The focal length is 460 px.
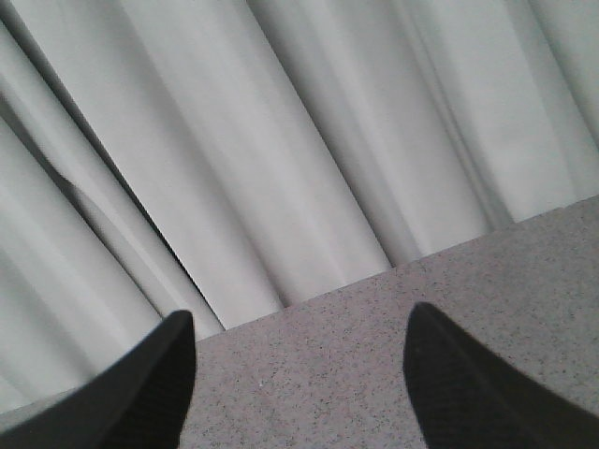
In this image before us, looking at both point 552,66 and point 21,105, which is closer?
point 552,66

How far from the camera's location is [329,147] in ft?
1.991

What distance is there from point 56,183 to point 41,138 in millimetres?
68

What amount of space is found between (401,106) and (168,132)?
296 millimetres

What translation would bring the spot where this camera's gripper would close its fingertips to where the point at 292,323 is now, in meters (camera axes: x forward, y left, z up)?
(0.511, 0.015, -0.117)

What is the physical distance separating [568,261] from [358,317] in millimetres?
241

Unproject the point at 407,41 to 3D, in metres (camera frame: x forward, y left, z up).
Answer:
(0.546, -0.124, 0.206)

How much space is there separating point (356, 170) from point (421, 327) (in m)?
0.524

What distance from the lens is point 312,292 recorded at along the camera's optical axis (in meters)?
0.683

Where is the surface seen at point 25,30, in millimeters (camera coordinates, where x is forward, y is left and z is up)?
(553, 332, 221)

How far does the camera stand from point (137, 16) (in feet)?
1.826

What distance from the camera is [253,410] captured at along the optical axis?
1.682 ft

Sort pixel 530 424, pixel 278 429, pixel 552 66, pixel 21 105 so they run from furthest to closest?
pixel 21 105
pixel 552 66
pixel 278 429
pixel 530 424

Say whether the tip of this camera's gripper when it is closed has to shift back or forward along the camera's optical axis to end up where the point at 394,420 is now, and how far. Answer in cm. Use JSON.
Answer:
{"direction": "forward", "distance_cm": 29.9}

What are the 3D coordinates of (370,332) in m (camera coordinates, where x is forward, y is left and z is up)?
(0.538, -0.079, -0.138)

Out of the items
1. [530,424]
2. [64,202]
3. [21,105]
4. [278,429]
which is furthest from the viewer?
[64,202]

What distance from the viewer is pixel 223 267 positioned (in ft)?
2.133

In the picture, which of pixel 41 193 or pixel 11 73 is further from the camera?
pixel 41 193

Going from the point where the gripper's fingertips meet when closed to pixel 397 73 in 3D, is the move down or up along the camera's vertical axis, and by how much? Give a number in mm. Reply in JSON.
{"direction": "up", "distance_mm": 201}

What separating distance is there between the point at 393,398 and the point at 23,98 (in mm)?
553

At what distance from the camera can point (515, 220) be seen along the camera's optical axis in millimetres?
611

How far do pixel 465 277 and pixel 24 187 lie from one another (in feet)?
1.881

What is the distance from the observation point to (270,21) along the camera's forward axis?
55.8 centimetres

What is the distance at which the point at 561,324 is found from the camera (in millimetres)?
427

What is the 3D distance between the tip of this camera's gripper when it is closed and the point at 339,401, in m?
0.384

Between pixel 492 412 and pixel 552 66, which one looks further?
pixel 552 66

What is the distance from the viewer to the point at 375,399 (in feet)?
1.464
